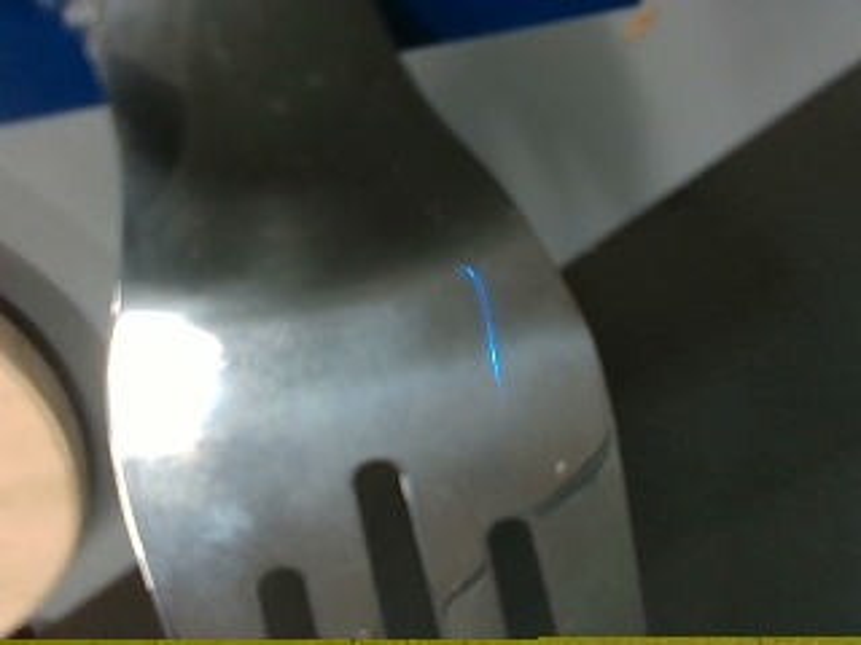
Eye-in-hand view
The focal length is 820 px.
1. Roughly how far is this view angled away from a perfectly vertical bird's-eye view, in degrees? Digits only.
34
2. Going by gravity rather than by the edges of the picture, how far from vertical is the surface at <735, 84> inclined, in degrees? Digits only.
90
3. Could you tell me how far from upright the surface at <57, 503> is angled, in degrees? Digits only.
82
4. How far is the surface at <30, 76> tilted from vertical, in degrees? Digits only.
69
